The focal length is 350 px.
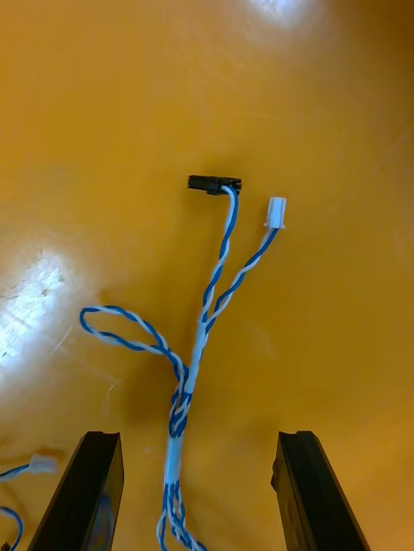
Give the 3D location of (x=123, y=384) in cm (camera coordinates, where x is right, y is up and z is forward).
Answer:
(-2.8, -3.6, 11.3)

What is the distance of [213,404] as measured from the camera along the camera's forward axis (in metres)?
0.117

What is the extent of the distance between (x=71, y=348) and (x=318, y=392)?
0.083m

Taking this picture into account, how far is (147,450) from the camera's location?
0.121 meters

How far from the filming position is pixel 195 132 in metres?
0.092

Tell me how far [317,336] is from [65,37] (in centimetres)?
10.9

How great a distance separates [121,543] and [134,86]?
0.163 metres

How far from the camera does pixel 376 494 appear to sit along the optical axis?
132 millimetres

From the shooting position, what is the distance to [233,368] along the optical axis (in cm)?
11.3

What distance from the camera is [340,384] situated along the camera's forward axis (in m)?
0.116

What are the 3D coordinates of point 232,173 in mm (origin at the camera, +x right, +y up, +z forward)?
(7, 28, 96)

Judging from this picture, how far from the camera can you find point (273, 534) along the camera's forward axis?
137 mm

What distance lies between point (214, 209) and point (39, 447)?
10.3 cm

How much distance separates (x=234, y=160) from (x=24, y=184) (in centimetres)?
5.8

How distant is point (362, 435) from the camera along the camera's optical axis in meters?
0.123

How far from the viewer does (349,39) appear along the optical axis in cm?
8.7

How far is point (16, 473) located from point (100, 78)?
0.425 ft

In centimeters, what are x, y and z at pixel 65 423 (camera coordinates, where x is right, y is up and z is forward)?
(-4.9, -5.1, 11.7)

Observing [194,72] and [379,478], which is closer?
[194,72]

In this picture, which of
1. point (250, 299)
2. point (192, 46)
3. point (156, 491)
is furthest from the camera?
point (156, 491)

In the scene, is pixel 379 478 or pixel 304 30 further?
pixel 379 478

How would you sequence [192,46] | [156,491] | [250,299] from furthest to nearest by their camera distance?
[156,491] → [250,299] → [192,46]
